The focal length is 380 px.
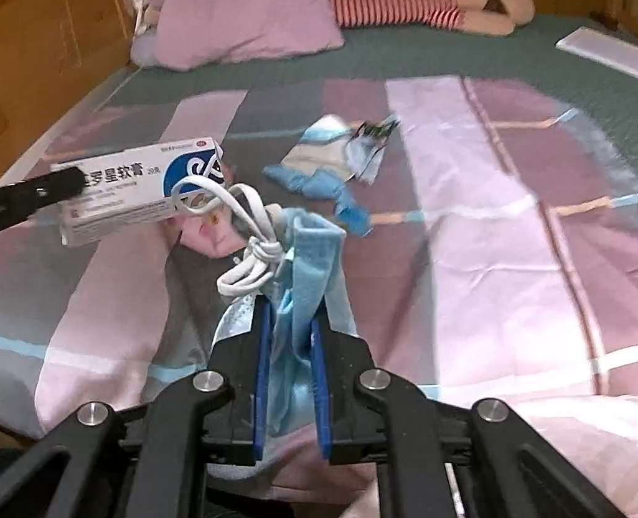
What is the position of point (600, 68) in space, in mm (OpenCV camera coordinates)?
(751, -460, 706)

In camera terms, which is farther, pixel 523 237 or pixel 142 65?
pixel 142 65

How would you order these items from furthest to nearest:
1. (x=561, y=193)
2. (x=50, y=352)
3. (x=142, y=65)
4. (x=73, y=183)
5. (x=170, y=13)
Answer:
(x=142, y=65) > (x=170, y=13) > (x=561, y=193) > (x=50, y=352) > (x=73, y=183)

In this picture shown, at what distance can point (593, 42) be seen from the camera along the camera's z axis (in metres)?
0.848

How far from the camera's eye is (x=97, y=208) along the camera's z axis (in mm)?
217

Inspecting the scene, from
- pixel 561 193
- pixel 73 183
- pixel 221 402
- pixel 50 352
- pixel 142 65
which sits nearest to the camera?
pixel 221 402

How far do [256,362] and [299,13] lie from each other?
1005mm

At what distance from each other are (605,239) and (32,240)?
744 mm

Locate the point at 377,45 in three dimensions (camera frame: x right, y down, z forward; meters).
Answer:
(0.156, -0.532, 0.850)

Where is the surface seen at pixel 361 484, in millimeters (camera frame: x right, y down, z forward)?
(36, 178, 264)

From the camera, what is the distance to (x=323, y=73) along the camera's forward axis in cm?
73.8

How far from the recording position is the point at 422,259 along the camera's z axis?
0.367m

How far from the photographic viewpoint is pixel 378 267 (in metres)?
0.368

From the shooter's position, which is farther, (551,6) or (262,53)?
(551,6)

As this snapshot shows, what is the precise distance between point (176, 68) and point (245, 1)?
0.856ft

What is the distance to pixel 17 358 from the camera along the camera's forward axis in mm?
308

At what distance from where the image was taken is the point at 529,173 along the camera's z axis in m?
0.443

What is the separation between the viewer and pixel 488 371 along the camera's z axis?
28.1cm

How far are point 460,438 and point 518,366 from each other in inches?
10.19

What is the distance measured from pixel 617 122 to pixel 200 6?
3.377 feet

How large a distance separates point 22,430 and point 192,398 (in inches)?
14.41

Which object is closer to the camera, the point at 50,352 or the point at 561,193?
the point at 50,352

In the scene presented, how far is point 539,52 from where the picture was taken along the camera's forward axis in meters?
0.779
